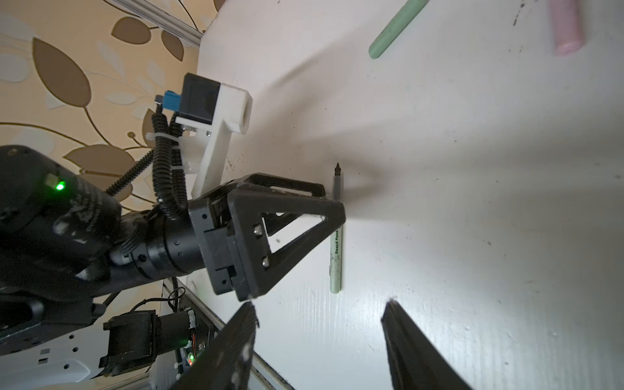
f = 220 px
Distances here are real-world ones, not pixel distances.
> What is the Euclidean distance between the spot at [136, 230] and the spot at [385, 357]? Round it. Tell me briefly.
Close to 22 centimeters.
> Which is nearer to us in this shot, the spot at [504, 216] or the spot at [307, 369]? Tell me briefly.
The spot at [504, 216], I think.
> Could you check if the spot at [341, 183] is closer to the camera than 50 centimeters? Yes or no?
Yes.
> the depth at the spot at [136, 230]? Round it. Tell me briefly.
Maybe 16 centimeters.
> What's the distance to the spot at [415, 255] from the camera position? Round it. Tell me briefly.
About 17 centimeters.
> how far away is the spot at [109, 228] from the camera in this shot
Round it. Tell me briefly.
Close to 14 centimeters.
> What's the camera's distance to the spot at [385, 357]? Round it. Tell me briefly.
Close to 18 centimeters.
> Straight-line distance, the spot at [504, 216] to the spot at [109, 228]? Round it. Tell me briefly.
My estimate is 25 centimeters.
